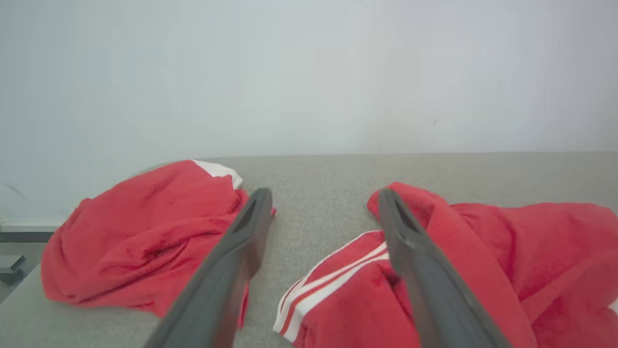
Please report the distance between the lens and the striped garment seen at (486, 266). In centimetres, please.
17.1 cm.
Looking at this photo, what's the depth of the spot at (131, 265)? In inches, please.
8.2 in.
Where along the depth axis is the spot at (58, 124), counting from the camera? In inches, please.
23.4 in.
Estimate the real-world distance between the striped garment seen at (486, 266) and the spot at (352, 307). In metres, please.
0.098 m.
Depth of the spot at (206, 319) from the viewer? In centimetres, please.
6.0 cm.
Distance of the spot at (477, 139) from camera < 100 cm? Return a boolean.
True
